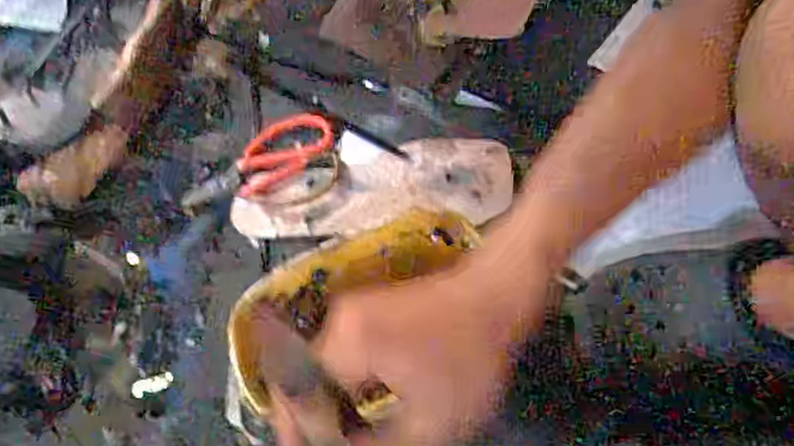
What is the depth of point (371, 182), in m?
0.619
